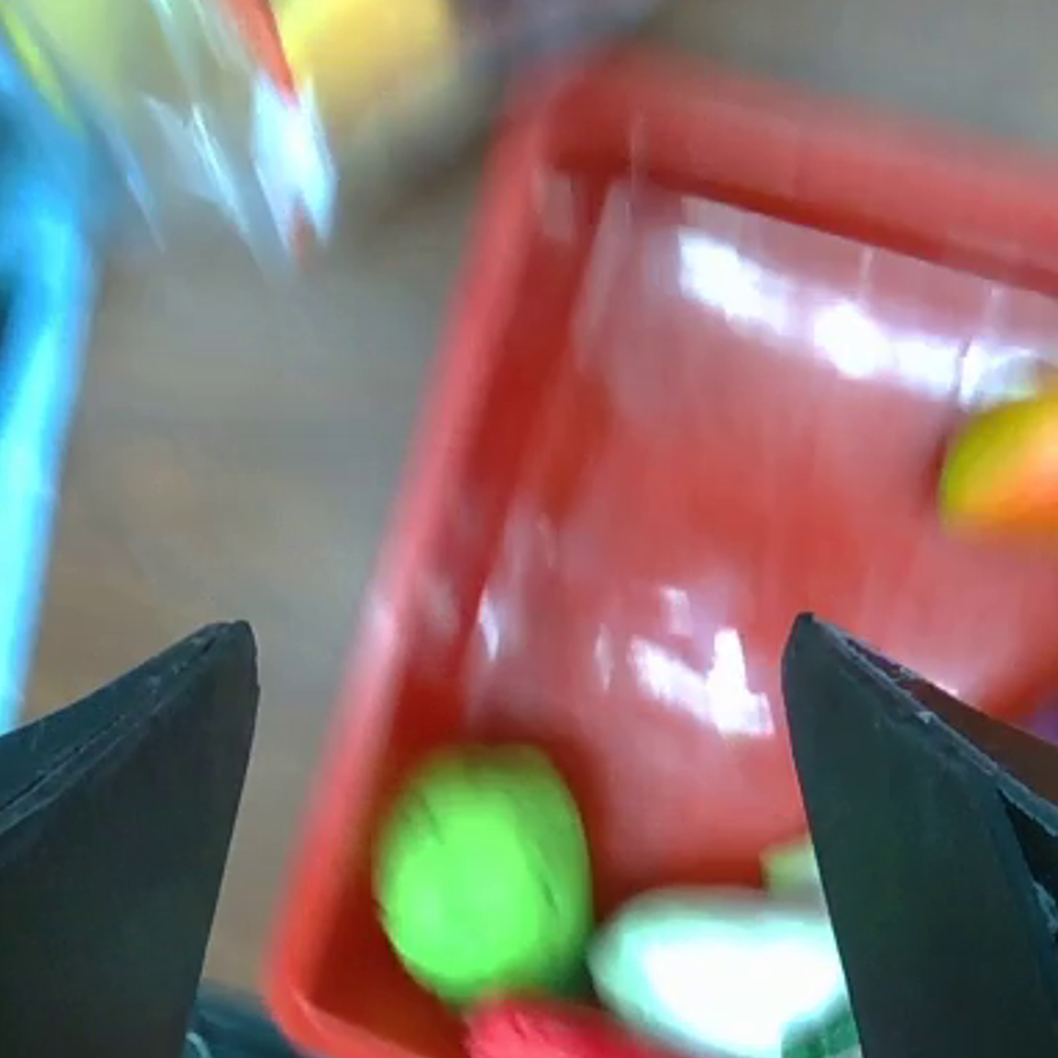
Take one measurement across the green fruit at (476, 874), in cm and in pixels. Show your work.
True size ≈ 6.5 cm
Edge pixels: (379, 890), (589, 857)
Size in pixels = sqrt((589 - 379)^2 + (890 - 857)^2) = 213 px
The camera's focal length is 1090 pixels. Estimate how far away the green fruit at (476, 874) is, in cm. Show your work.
Distance = focal length * true size / size in pixels = 1090 * 6.5 / 213 = 33.3 cm
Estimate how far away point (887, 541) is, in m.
0.343
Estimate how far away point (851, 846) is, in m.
0.117
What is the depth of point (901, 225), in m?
0.296
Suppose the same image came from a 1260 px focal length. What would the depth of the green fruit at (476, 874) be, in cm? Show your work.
Distance = focal length * true size / size in pixels = 1260 * 6.5 / 213 = 38.5 cm
